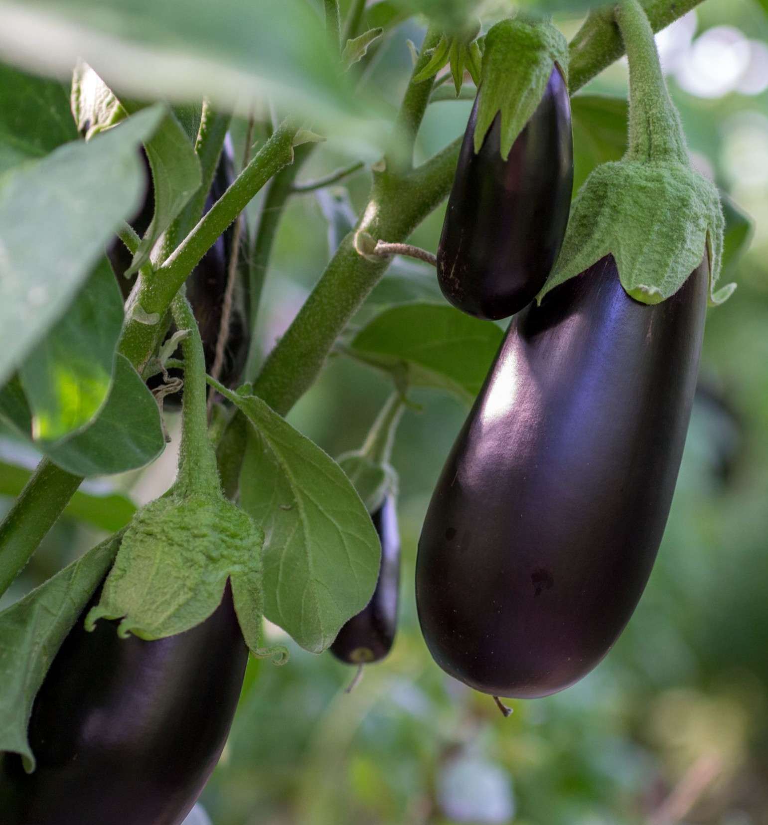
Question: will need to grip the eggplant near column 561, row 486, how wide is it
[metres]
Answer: 0.076

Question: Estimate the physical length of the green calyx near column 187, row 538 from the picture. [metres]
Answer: 0.114

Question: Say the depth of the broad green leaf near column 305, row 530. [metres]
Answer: 0.539

